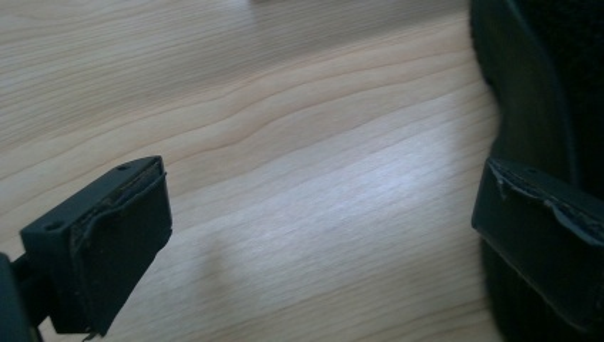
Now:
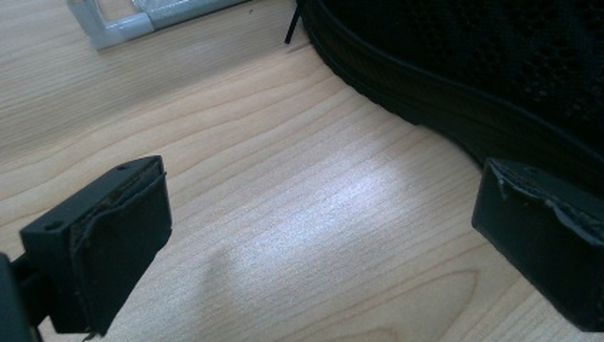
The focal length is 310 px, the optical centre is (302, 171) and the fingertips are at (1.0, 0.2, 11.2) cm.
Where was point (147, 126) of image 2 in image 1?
[314, 78]
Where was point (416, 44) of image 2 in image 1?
out of view
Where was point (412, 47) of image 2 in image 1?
out of view
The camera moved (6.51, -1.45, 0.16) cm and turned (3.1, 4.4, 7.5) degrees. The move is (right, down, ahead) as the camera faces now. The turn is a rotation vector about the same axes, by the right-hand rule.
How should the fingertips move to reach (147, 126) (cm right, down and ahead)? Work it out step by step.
Same point in image 1: (314, 78)
Lens distortion: small
With the camera's turn undone = (314, 78) rotated by (-3.1, -4.4, -7.5) degrees = (279, 97)
Disparity in x = 279 - 147 = 132 px
Pixels from centre = 279 - 302 = -23 px
Depth = (focal length * move right - pixels from centre * move ahead) / disparity = (310 * 6.51 - (-23) * 0.16) / 132 = (2018.1 - (-3.68)) / 132 = 2021.78 / 132 = 15.3 cm
Right of the camera = (x - centre x) * depth / focal length = (147 - 302) * 15.3 / 310 = -7.7 cm
Down from the camera = (y - centre y) * depth / focal length = (126 - 171) * 15.3 / 310 = -2.2 cm
From the fingertips = (right, down, depth) - fingertips = (-7.7, -2.2, 15.3) - (1.0, 0.2, 11.2) = (-8.7, -2.4, 4.1) cm
Is that point where the fingertips would close? no
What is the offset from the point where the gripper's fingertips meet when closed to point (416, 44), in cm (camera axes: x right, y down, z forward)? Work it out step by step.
Same point in image 1: out of view, so can't triangulate
Estimated depth ≈ 12.9 cm
Right of the camera = (x - centre x) * depth / focal length = (416 - 302) * 12.9 / 310 = 4.7 cm
Down from the camera = (y - centre y) * depth / focal length = (44 - 171) * 12.9 / 310 = -5.3 cm
From the fingertips = (right, down, depth) - fingertips = (4.7, -5.3, 12.9) - (1.0, 0.2, 11.2) = (3.7, -5.5, 1.7) cm
Is that point where the fingertips would close? no
